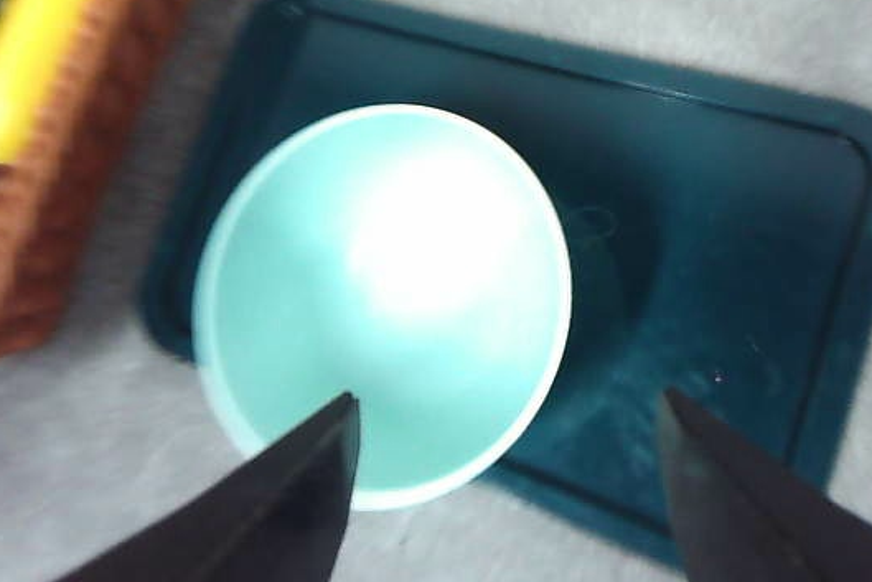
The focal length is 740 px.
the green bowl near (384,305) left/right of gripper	left
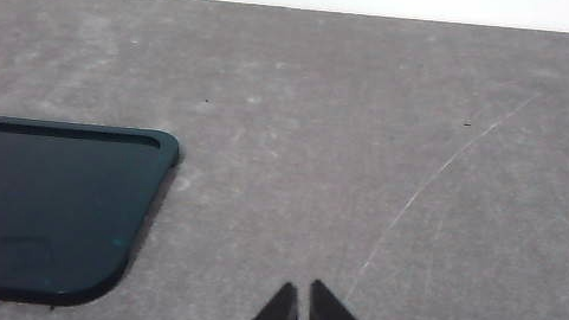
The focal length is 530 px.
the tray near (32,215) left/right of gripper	left
